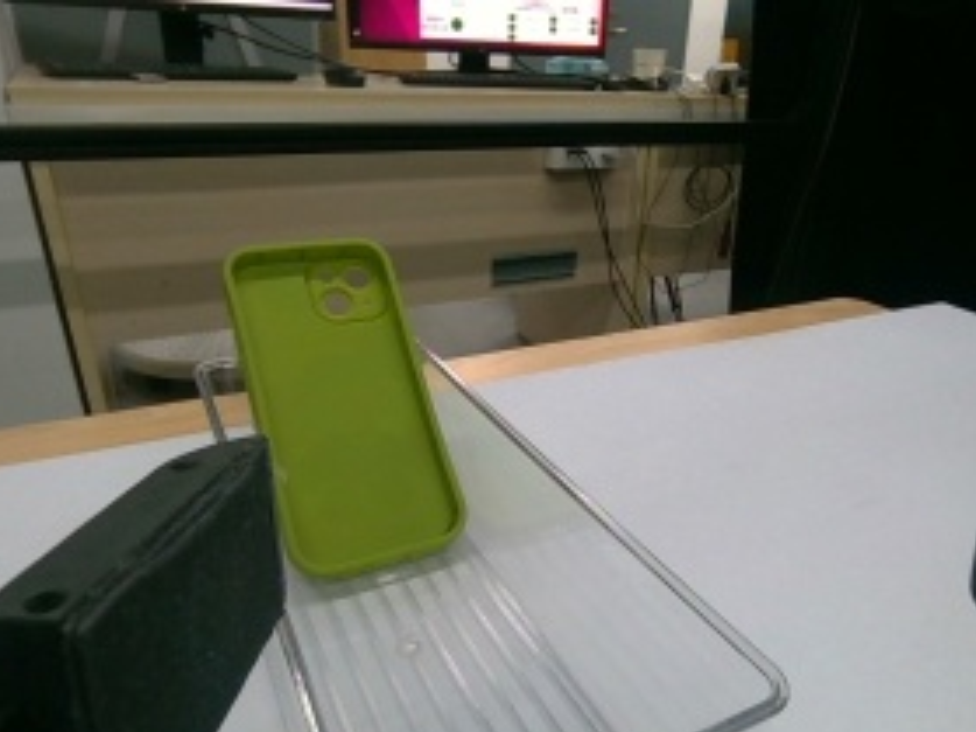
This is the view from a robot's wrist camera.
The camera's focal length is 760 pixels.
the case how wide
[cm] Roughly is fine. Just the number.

7

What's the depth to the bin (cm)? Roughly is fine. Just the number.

20

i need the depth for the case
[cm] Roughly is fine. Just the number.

33

